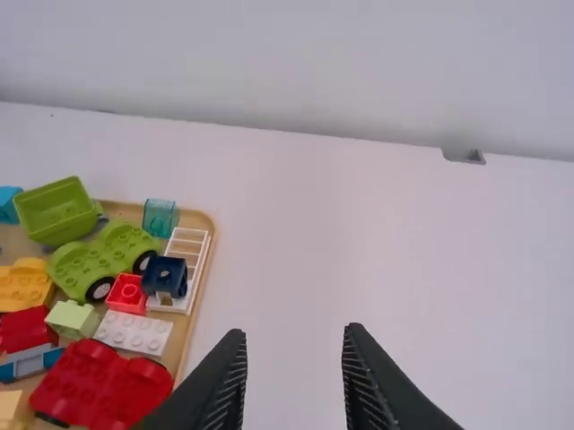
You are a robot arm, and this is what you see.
### In a horizontally flipped copy of this photo, which side would the dark blue block at (166, 277) be on compared with the pale green block at (74, 317), left or right?
Left

### Starting from the middle of the photo, should the arm slide right or left to touch the pale green block at (74, 317)?
Left

